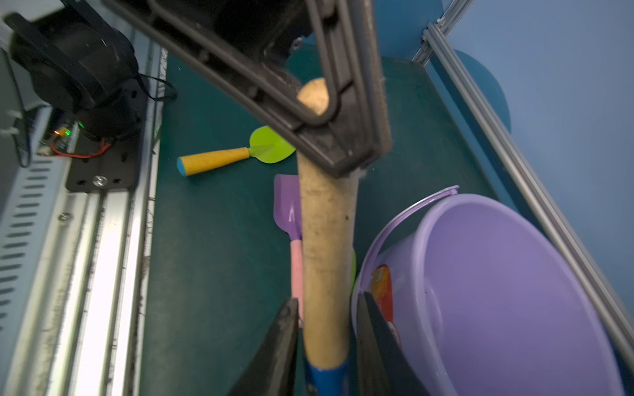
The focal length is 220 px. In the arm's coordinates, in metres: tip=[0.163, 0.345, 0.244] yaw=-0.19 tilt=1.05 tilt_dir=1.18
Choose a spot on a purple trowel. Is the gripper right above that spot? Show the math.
Purple trowel: pixel (288, 208)
Where the gripper would land: (260, 324)
Offset right in the image ≈ 0.022 m
Offset up in the image ≈ 0.152 m
Image right, in the arm's axes = (cos(yaw), sin(yaw)) = (cos(-0.19), sin(-0.19)) = (0.982, -0.189)
Image up, in the arm's axes = (-sin(yaw), cos(yaw)) = (0.189, 0.982)
Move = offset right × image right + offset up × image up = 0.022 × (0.982, -0.189) + 0.152 × (0.189, 0.982) = (0.050, 0.145) m
Target = tip + move = (0.163, 0.345) + (0.050, 0.145) = (0.213, 0.490) m
Length of the move = √(0.050² + 0.145²) = 0.153 m
Lined up (within 0.02 m)? 0.153 ≥ 0.02, so no
